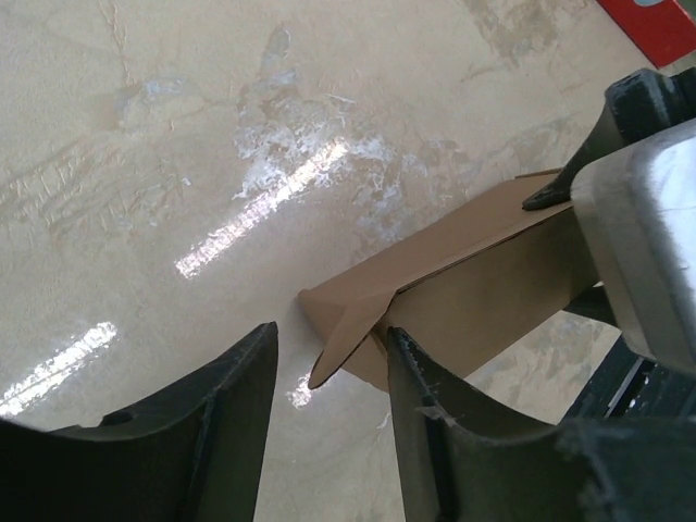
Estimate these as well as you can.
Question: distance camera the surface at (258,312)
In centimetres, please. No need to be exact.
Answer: 25 cm.

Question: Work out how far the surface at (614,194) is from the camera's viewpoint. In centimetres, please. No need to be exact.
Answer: 7 cm.

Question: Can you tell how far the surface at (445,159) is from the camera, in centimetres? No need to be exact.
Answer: 30 cm.

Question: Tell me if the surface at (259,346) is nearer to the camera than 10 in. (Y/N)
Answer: Y.

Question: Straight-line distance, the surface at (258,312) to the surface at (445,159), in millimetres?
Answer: 168 mm.

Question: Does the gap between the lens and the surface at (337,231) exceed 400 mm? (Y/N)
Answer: N.

